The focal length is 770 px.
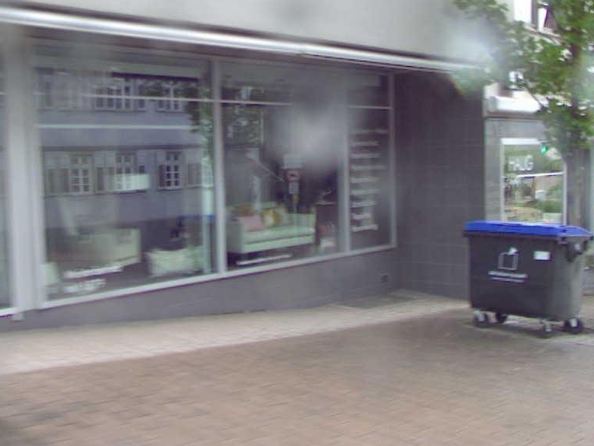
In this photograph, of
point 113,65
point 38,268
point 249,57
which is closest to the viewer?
point 38,268

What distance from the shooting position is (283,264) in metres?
10.9

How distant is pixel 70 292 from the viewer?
822 cm

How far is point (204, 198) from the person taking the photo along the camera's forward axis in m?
9.76

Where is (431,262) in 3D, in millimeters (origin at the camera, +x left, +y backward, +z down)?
(-2109, -13040, 619)

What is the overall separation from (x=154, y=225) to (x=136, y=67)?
16.3ft

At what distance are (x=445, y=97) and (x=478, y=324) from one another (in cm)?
400

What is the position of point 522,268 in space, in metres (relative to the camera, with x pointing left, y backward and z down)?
(-2.61, -9.79, 0.52)

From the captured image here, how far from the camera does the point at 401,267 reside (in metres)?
13.2

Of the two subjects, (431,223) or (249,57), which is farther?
(431,223)

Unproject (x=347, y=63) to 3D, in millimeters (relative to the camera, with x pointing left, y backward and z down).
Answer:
(-708, -11841, -2297)

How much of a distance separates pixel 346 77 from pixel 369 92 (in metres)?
1.47

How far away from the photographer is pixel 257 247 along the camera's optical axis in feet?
35.0

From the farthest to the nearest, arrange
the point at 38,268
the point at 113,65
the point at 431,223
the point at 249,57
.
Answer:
1. the point at 431,223
2. the point at 249,57
3. the point at 113,65
4. the point at 38,268

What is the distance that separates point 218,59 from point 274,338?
3712 mm

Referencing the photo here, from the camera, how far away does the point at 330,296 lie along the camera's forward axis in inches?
461

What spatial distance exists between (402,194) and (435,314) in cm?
290

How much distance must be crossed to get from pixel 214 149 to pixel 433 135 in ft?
14.6

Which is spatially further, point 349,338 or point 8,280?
point 349,338

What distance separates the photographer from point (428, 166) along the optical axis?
42.4 ft

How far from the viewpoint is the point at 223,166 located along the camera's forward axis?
983 centimetres

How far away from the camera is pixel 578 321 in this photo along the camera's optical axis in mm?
10343

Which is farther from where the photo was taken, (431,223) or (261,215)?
(431,223)
